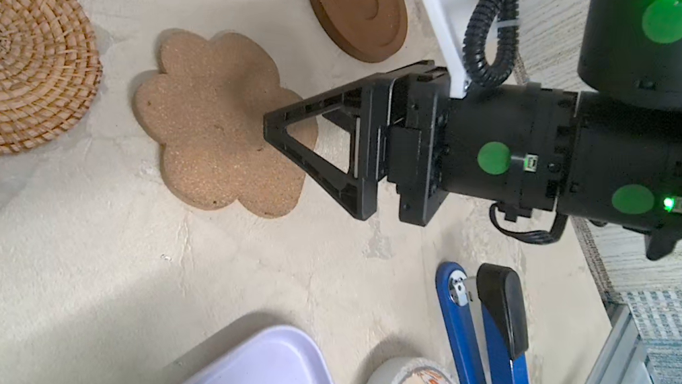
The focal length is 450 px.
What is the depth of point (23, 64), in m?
0.23
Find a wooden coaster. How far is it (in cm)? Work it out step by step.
Pixel: (200, 104)
Edges: (217, 208), (221, 35)
Size in the image = √((221 - 217)² + (208 - 35)²) = 173 px
Physical size ≈ 10.8 cm
Distance from the camera = focal length × physical size / size in the image = 450 × 10.8 / 173 = 28.1 cm
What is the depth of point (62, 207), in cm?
23.0
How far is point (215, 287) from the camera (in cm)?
26.8
